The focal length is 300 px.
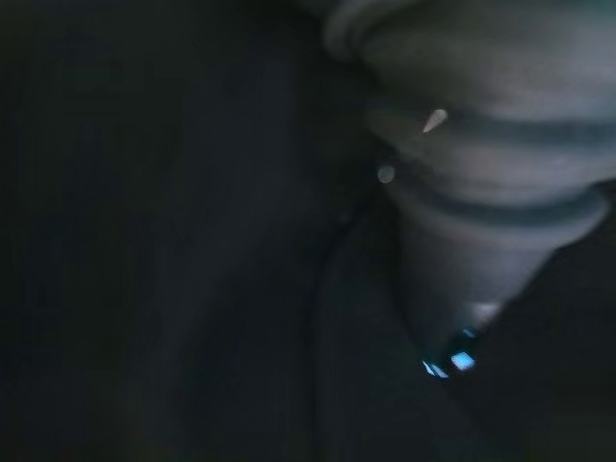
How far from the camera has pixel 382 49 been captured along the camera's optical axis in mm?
59

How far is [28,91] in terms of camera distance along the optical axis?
0.271 ft

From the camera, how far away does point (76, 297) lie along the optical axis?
9.0 cm

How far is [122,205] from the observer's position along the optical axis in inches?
3.51

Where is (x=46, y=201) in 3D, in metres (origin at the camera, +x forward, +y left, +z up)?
(0.087, 0.078, 0.014)

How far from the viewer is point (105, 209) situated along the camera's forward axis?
0.293ft

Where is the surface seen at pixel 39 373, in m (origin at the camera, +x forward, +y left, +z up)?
(0.087, 0.081, -0.037)

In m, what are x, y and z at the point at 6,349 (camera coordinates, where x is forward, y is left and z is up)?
(0.085, 0.089, -0.029)

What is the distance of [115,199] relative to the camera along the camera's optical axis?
89 mm

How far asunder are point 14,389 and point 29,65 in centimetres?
9.3

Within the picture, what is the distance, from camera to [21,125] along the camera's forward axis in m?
0.083

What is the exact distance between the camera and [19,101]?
82 mm

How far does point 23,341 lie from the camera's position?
0.087 metres
